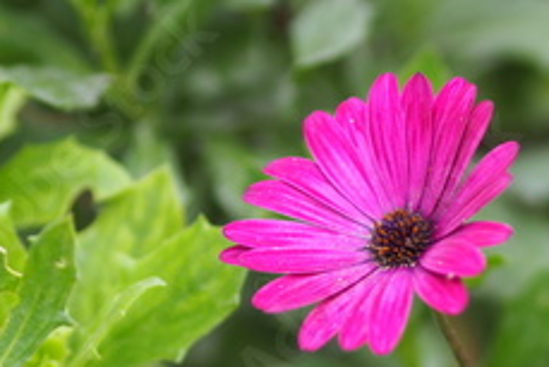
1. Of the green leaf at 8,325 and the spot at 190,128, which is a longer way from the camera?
The spot at 190,128 sits farther back.
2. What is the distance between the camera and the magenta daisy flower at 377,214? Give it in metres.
Estimated at 0.401 metres.
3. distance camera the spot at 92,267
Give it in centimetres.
The depth is 43.4 centimetres.
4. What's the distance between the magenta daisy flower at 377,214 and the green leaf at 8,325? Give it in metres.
That's roughly 0.070 metres.
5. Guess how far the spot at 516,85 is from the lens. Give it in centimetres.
Its depth is about 62.1 centimetres.
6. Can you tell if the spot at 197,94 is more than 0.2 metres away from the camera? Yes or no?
Yes.
